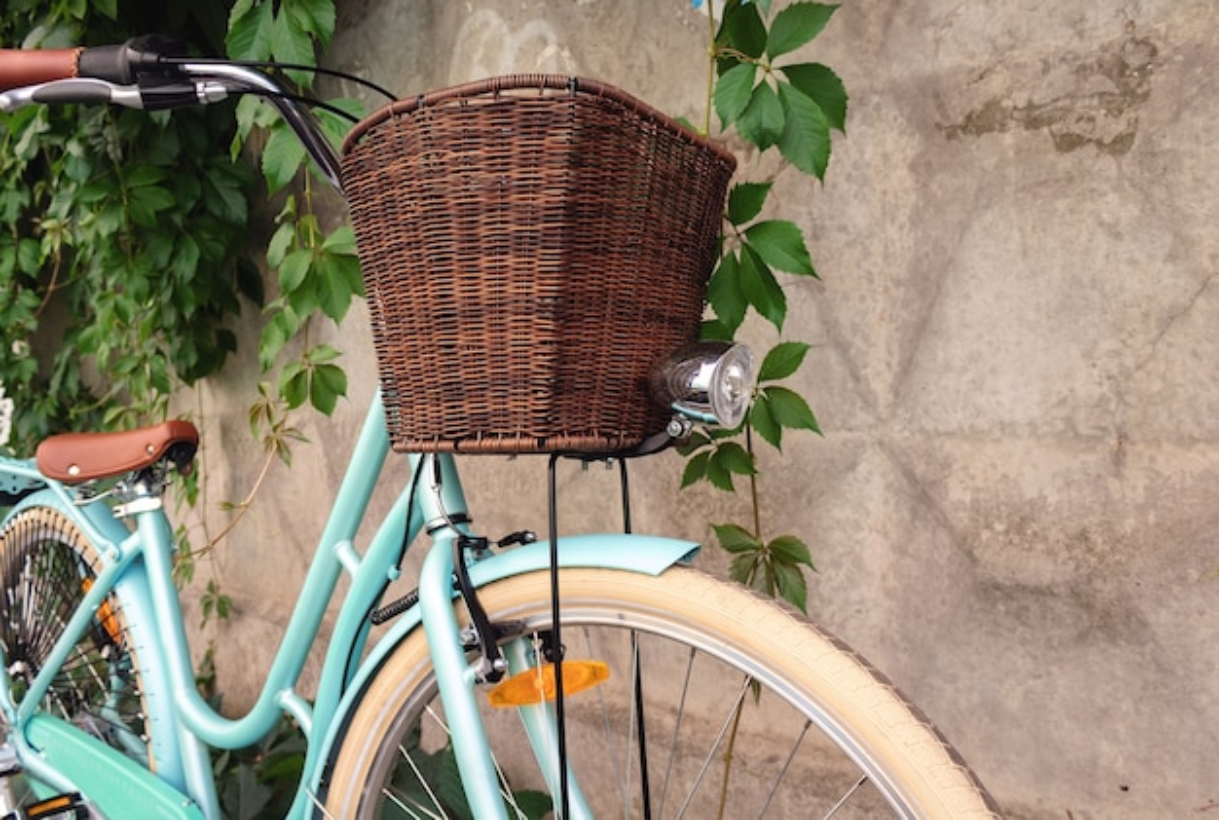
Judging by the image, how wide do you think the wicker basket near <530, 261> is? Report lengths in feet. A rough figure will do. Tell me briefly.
That'd be about 1 foot.

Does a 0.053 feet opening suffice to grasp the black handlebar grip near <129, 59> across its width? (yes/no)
No

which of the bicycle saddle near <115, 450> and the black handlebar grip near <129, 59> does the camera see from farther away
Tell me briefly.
The bicycle saddle sits farther back.

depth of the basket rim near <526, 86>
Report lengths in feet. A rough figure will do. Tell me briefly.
Its depth is about 5 feet.

